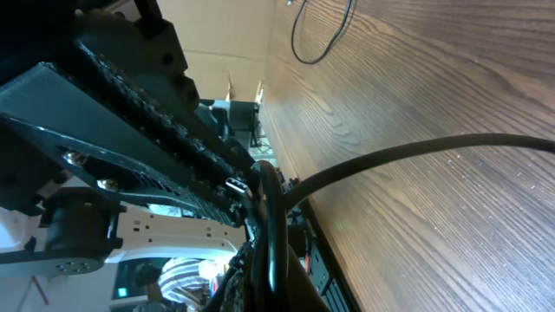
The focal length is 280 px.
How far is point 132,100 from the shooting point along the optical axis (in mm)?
90

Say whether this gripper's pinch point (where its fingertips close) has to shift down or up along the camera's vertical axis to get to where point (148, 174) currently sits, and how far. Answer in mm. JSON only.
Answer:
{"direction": "up", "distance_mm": 28}

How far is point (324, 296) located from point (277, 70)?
57.3 centimetres

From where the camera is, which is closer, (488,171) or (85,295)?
(488,171)

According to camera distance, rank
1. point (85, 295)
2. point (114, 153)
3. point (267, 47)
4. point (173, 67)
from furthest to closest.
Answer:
point (85, 295) → point (267, 47) → point (173, 67) → point (114, 153)

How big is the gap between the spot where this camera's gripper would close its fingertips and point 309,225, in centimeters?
46.0

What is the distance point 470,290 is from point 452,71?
208 mm

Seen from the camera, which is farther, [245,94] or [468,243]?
[245,94]

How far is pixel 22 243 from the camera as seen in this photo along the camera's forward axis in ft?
0.954

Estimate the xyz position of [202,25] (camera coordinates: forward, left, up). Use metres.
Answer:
(0.783, 0.203, 0.359)

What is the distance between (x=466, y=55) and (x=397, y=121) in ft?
0.344

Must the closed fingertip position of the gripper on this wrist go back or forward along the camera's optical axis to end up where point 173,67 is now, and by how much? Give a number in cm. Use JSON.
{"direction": "forward", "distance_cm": 5.2}

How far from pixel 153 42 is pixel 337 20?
0.422 m

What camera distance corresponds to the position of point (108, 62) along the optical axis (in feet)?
0.292

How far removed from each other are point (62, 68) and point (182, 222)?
1.139 feet

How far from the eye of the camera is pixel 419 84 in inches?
12.37

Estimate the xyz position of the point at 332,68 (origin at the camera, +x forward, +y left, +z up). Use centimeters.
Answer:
(49.6, -10.1, 15.1)

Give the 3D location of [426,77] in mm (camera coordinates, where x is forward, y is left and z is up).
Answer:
(305, -165, 83)

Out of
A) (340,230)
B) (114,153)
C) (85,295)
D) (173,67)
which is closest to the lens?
(114,153)

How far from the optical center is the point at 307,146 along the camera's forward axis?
23.65 inches

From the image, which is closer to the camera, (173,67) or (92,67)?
(92,67)

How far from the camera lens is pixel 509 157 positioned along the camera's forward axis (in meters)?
0.226

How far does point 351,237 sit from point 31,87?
0.433 m

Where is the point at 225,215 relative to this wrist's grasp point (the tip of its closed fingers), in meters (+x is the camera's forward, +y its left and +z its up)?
(0.001, 0.017, 0.014)

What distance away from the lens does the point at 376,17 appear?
1.258 feet

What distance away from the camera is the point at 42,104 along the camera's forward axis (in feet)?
0.264

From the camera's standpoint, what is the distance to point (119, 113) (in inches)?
3.41
